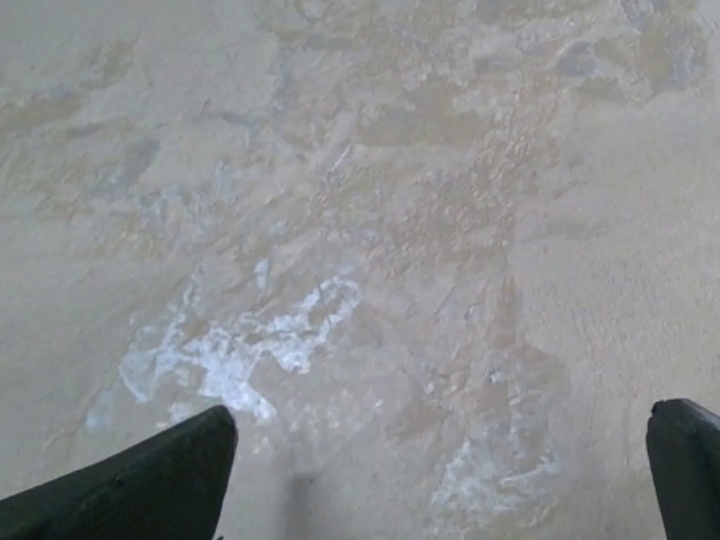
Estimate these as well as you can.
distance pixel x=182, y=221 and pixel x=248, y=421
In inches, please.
2.6
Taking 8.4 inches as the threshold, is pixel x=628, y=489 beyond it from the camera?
No.
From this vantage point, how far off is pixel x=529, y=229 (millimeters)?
193
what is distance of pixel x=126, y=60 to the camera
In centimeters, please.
24.7
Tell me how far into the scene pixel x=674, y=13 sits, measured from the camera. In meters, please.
0.217
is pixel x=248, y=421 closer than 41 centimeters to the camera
Yes.
